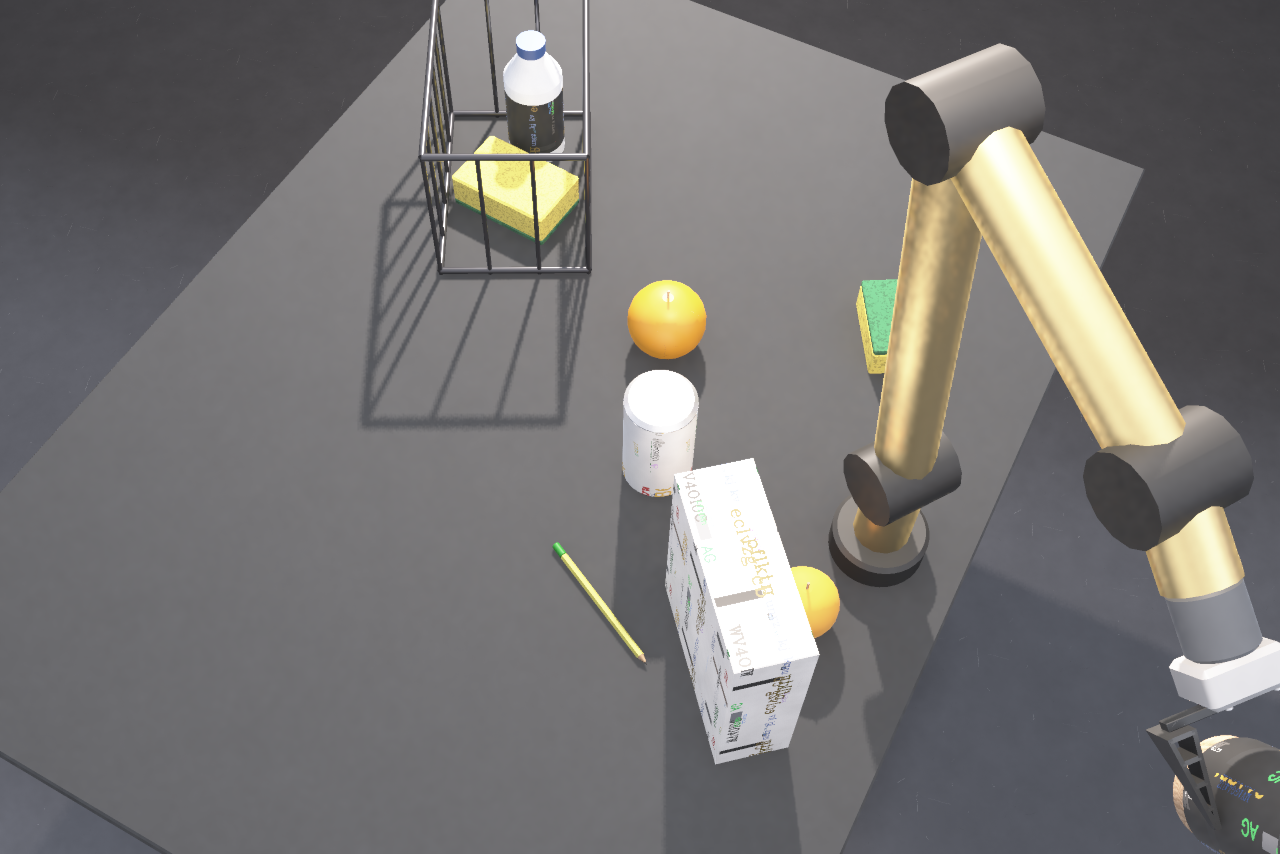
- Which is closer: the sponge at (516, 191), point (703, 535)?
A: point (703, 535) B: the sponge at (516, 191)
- A
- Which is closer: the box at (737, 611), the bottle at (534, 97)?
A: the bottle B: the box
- B
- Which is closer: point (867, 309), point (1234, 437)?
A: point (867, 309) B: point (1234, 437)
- B
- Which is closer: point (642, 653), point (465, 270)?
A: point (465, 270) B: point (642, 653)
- B
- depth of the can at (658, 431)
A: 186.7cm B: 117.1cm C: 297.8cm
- B
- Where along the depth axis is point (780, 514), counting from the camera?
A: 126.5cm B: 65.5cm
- A
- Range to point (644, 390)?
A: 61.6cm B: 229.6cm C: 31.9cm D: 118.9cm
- D
